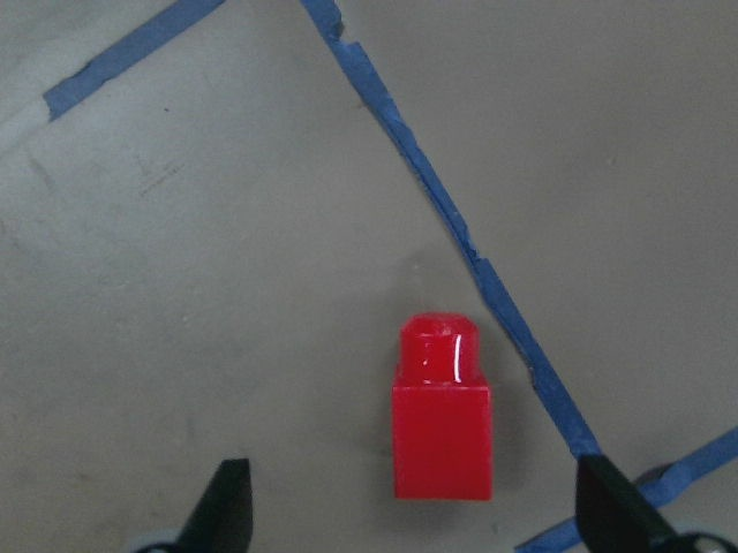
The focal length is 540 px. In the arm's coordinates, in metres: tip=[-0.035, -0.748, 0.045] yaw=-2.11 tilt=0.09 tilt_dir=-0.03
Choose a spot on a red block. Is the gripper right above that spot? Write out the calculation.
Red block: pixel (442, 419)
Spot straight below the gripper: (410, 457)
Offset right in the image ≈ 0.010 m
Offset up in the image ≈ 0.012 m
Image right, in the arm's axes = (cos(yaw), sin(yaw)) = (cos(-2.11), sin(-2.11)) = (-0.513, -0.858)
Image up, in the arm's axes = (-sin(yaw), cos(yaw)) = (0.858, -0.513)
Move = offset right × image right + offset up × image up = 0.010 × (-0.513, -0.858) + 0.012 × (0.858, -0.513) = (0.005, -0.015) m
Target = tip + move = (-0.035, -0.748) + (0.005, -0.015) = (-0.030, -0.763) m
Length of the move = √(0.005² + (-0.015)²) = 0.016 m
Lined up (within 0.02 m)? 0.016 < 0.02, so yes
